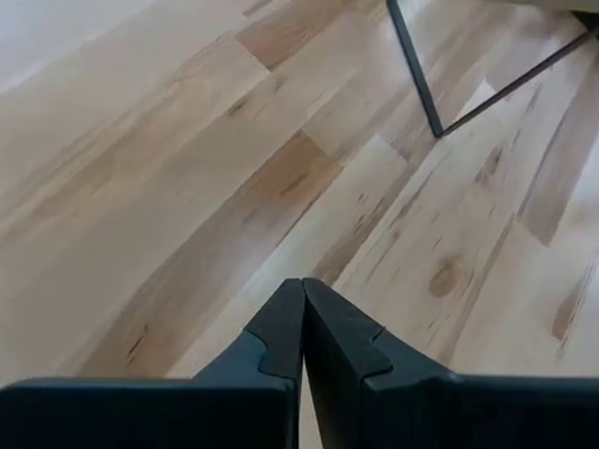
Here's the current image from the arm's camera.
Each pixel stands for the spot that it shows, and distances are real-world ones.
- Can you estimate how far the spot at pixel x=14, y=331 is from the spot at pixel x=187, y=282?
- Approximately 0.09 meters
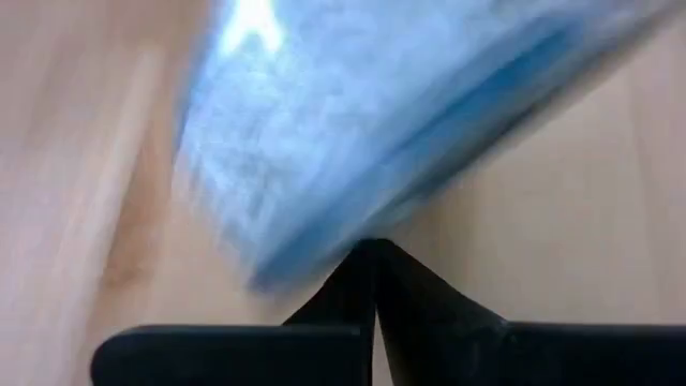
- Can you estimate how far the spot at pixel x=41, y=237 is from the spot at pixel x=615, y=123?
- Approximately 0.22 meters
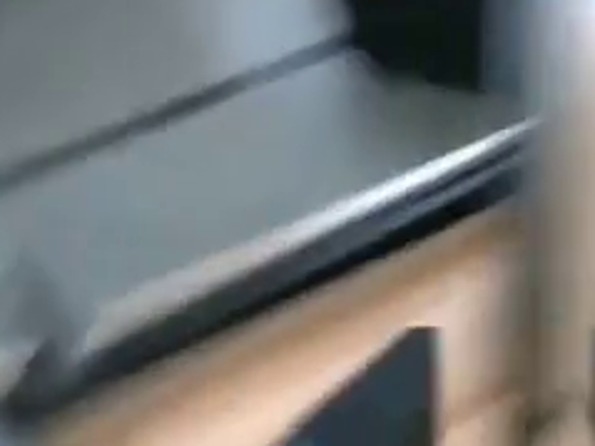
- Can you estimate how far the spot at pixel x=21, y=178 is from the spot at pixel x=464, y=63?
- Approximately 0.99 meters
